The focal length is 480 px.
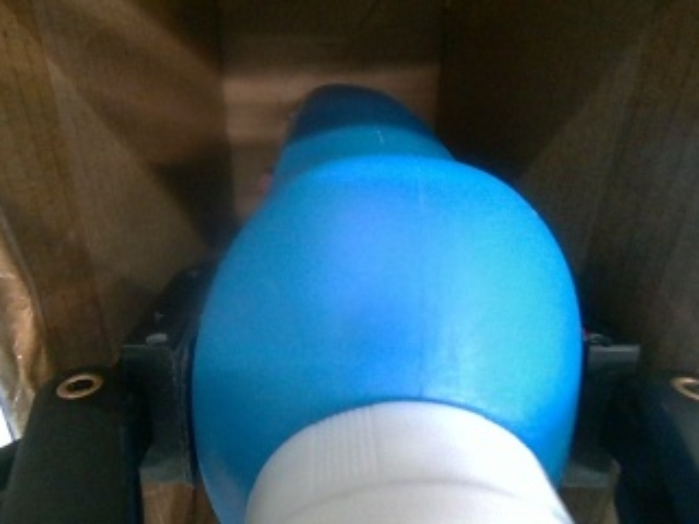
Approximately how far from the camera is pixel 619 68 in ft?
0.282

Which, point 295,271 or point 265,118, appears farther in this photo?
point 265,118

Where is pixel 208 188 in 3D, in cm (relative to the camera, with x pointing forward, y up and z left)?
(16.6, 2.6, 5.0)

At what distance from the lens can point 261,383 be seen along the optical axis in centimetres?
6.1

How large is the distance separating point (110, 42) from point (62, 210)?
0.039m

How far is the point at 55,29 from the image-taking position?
0.228 ft

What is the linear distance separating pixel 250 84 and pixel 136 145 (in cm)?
10.8

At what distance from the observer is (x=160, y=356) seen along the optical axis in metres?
0.066

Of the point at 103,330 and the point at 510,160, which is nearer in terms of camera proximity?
the point at 103,330

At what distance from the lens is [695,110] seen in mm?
70

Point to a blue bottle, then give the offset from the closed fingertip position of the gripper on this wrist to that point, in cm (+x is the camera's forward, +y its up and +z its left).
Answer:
[385, 317], offset (-5.4, 0.1, -0.5)

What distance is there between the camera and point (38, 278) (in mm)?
64

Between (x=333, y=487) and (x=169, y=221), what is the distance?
0.082 meters

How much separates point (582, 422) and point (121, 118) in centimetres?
10.0

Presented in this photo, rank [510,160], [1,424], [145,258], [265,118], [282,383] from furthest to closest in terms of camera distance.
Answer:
[1,424] → [265,118] → [510,160] → [145,258] → [282,383]

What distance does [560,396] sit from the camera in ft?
0.214

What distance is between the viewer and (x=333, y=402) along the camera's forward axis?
5.8 centimetres

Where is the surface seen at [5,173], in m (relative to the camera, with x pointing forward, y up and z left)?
(0.057, 0.011, 0.044)
